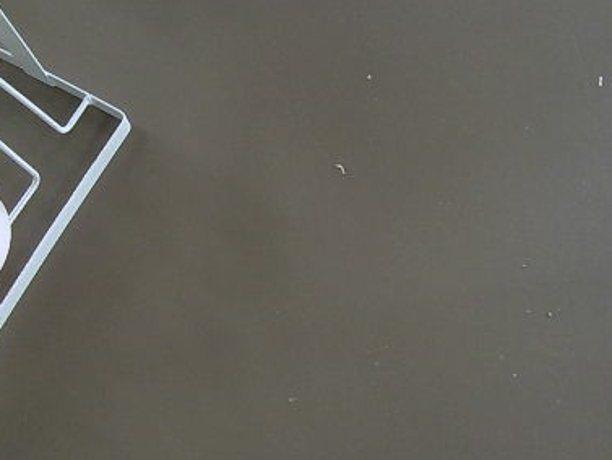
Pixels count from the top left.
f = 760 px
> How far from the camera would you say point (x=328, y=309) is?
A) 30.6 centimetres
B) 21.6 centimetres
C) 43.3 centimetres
C)
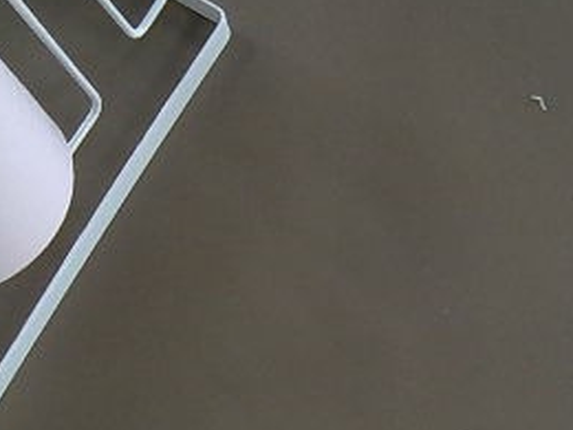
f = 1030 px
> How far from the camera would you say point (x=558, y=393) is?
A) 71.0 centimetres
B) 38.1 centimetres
B)
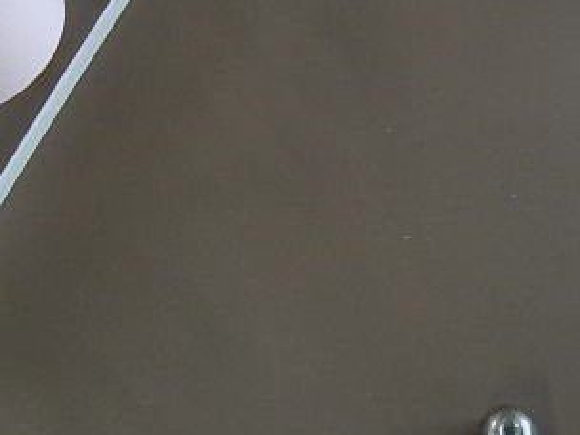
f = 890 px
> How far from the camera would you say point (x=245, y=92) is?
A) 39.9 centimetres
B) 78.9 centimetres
A)
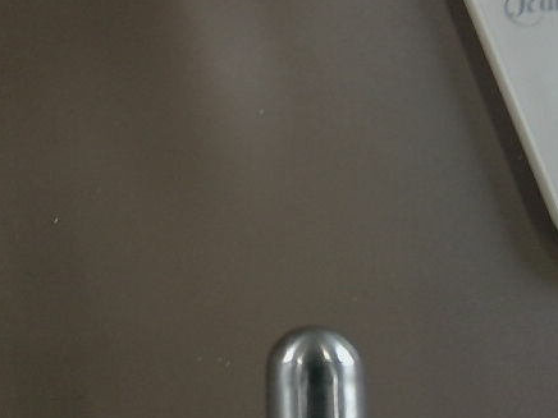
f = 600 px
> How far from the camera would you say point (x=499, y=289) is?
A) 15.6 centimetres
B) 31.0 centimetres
B)
